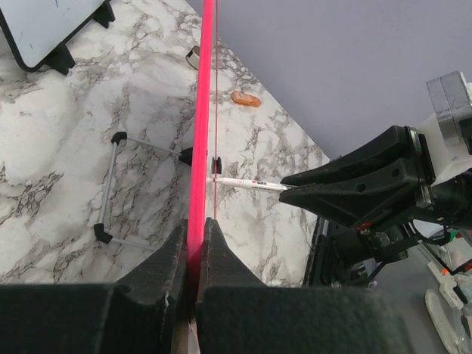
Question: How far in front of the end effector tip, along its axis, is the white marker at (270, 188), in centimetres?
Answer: about 13.5 cm

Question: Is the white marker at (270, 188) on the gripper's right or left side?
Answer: right

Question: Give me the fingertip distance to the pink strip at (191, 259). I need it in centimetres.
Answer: about 5.3 cm

